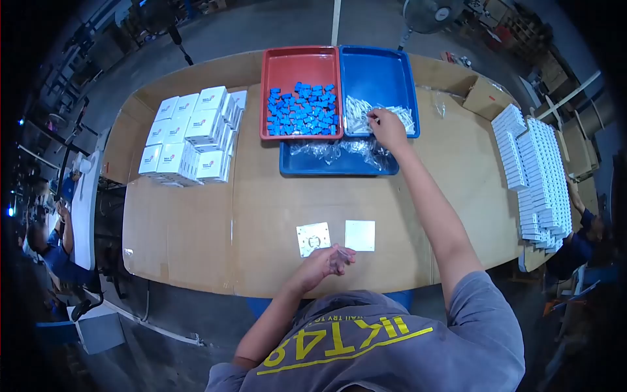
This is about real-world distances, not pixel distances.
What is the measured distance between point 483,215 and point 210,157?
37.70 inches

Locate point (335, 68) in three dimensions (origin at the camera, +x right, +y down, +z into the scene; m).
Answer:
(0.052, -0.406, 0.516)

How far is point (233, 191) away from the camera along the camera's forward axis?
1.934 feet

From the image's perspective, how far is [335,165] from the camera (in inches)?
23.25

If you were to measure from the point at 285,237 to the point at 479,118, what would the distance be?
961 millimetres

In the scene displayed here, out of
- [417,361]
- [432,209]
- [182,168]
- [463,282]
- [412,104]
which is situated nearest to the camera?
[417,361]

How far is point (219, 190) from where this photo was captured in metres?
0.59

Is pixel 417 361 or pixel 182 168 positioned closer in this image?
pixel 417 361

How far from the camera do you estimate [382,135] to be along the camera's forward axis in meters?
0.46

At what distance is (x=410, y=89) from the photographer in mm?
520

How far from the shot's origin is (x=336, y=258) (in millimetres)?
496

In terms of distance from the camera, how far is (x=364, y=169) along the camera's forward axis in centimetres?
59.0

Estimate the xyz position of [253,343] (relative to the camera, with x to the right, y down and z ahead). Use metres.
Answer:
(-0.147, 0.316, 0.349)

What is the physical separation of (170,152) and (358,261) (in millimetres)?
608

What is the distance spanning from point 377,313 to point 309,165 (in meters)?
0.44

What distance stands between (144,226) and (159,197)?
0.436 ft

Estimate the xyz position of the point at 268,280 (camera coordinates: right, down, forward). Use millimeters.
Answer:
(-144, 227, 532)

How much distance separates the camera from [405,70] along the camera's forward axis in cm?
52.2

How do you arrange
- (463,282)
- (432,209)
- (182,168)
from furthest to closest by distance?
(182,168)
(432,209)
(463,282)

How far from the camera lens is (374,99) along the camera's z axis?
55.5 cm

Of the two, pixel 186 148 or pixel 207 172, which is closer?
pixel 186 148

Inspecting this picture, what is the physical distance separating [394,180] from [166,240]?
0.79 meters
